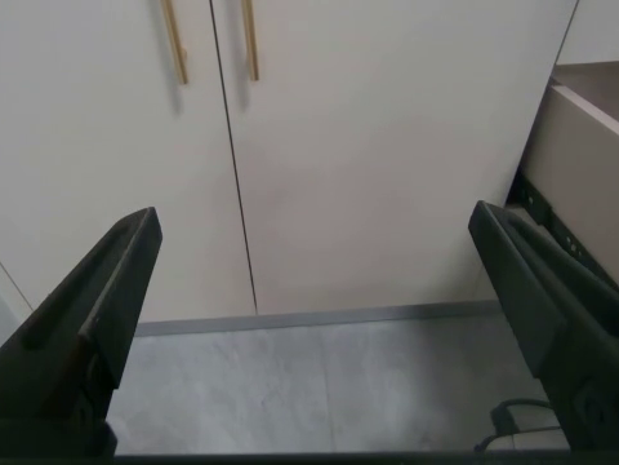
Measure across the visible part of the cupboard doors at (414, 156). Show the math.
Physical size ≈ 39.1 cm
Endpoints: (235, 156), (520, 156)
Size in the image = 520 - 235 = 285 px
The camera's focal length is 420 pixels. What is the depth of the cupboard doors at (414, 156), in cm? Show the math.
Depth = focal length × physical size / size in the image = 420 × 39.1 / 285 = 57.6 cm
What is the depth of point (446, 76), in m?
0.498
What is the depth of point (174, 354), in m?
0.822
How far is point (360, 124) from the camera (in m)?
0.531
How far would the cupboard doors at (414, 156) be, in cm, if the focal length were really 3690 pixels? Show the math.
Depth = focal length × physical size / size in the image = 3690 × 39.1 / 285 = 506.2 cm
